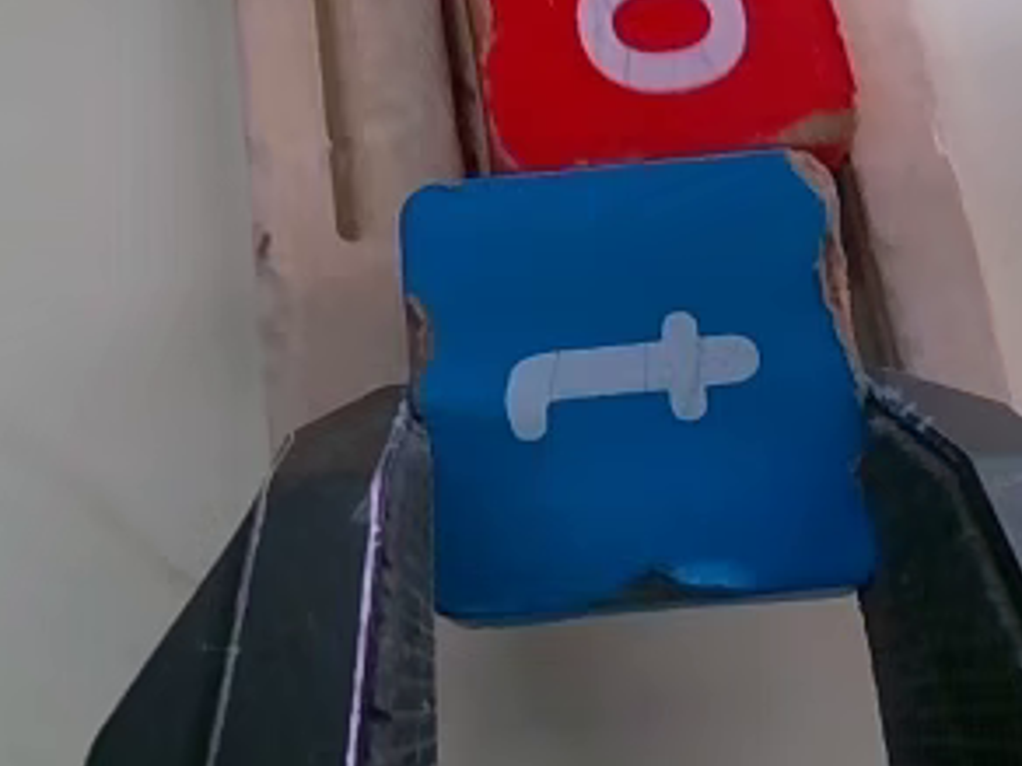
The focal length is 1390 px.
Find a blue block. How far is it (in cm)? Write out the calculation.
Pixel: (638, 386)
Endpoints: (423, 408), (847, 364)
Apparent span = sqrt((847 - 423)^2 + (408 - 364)^2) = 426 px
Real span ≈ 3.0 cm
Distance from the camera = focal length * real span / apparent span = 1390 * 3.0 / 426 = 9.8 cm
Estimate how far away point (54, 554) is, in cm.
11.9
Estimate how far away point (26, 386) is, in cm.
12.4
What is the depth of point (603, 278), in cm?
10.1
